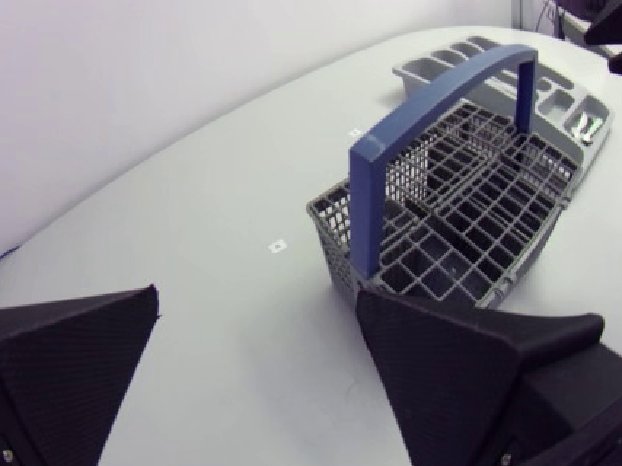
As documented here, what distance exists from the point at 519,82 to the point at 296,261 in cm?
29.8

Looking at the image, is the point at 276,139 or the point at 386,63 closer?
the point at 276,139

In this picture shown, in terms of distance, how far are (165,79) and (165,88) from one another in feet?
0.059

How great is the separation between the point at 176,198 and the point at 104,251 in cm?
14.7

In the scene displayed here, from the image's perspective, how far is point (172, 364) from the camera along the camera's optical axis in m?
0.311

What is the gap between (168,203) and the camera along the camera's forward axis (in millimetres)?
486

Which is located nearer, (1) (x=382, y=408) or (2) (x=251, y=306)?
(1) (x=382, y=408)

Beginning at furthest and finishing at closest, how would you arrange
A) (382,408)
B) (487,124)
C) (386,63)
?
(386,63)
(487,124)
(382,408)

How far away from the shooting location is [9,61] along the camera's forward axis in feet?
1.051

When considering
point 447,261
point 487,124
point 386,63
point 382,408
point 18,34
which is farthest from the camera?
point 386,63

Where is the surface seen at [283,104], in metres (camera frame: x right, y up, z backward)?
(-0.049, 0.250, -0.606)

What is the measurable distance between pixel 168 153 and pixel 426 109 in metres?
0.552

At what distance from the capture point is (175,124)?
0.596 m

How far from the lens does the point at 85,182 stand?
547 millimetres

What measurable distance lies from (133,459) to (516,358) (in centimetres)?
35.7

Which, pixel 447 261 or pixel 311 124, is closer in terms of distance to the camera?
pixel 447 261

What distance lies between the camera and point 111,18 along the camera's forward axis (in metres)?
0.396

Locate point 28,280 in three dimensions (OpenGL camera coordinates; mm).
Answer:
(-508, -99, -436)

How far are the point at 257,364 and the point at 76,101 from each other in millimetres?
536

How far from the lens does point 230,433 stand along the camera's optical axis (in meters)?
0.259

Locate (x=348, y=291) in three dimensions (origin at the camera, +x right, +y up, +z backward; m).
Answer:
(0.036, -0.055, -0.304)

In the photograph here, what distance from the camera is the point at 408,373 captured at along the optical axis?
0.077 metres

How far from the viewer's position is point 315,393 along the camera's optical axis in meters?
0.275
